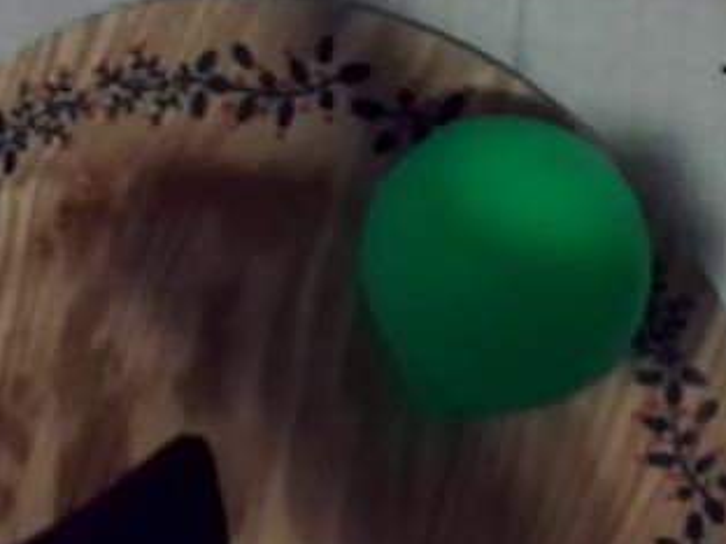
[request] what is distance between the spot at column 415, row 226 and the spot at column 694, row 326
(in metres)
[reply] 0.09 m.
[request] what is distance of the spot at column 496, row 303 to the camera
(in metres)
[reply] 0.17 m.
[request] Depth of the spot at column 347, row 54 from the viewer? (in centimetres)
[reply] 23 cm.
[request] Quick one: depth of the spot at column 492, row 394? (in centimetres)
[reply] 18 cm.
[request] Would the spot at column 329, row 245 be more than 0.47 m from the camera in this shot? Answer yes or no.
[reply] No.
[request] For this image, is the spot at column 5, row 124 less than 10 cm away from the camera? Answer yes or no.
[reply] No.
